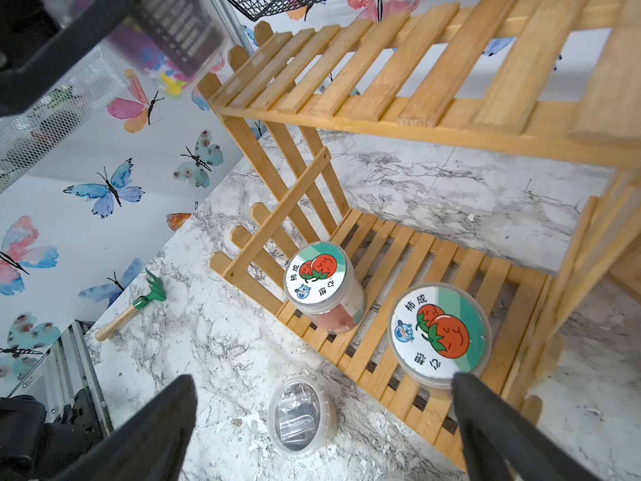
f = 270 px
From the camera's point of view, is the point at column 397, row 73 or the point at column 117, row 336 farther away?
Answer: The point at column 117, row 336.
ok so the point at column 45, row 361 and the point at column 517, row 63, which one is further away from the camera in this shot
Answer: The point at column 45, row 361.
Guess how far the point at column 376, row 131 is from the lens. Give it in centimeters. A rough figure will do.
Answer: 15 centimeters.
